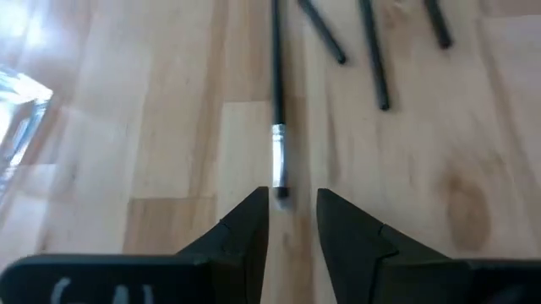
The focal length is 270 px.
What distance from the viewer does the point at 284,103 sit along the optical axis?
0.457 feet

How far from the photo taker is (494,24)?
0.460 feet

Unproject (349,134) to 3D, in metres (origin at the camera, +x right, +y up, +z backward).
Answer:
(0.037, 0.010, -0.131)

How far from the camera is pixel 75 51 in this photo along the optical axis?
0.165 meters

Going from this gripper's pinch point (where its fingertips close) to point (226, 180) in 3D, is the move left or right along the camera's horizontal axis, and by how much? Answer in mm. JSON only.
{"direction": "left", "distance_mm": 32}

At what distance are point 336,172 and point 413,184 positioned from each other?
34mm

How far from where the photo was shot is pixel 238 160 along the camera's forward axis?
0.132 meters

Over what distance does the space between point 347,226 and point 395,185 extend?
0.058 metres

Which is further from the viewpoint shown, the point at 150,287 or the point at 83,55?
the point at 83,55

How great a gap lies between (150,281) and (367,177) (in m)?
0.106

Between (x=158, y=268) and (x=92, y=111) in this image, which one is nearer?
(x=158, y=268)

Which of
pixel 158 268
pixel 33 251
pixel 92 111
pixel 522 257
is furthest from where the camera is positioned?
pixel 92 111

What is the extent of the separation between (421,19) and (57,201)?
211 mm

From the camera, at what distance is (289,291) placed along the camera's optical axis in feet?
0.370

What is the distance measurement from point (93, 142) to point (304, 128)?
11.1 centimetres

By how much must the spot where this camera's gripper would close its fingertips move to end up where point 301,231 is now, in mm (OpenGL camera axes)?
(2, -15, -10)

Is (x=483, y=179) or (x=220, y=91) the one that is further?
(x=220, y=91)

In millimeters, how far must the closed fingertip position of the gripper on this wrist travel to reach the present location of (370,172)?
39

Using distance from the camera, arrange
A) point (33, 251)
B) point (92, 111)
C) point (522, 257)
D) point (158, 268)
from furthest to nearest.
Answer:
point (92, 111) → point (33, 251) → point (522, 257) → point (158, 268)

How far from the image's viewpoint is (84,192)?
13.6cm

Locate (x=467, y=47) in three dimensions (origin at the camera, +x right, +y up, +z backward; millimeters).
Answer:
(99, 55, -138)

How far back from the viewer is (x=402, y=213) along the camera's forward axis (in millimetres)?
117

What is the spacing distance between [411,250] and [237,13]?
0.153m

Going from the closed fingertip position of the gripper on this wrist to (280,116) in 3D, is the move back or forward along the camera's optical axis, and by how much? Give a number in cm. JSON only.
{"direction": "forward", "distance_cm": 2.7}

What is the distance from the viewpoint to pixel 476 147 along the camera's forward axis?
0.122m

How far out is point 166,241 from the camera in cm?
12.4

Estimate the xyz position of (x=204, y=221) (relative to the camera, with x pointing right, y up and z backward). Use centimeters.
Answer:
(-3.1, -3.1, -12.5)
